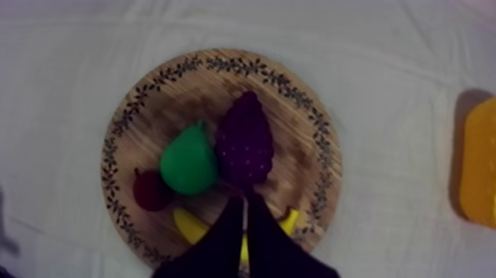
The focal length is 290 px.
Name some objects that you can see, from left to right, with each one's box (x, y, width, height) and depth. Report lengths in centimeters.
1. round wooden plate: [101, 49, 241, 219], 34.4 cm
2. red toy cherry: [133, 171, 40, 40], 30.0 cm
3. green toy pear: [159, 121, 59, 74], 29.2 cm
4. yellow toy banana: [173, 208, 126, 53], 32.5 cm
5. purple toy grapes: [215, 92, 59, 95], 29.9 cm

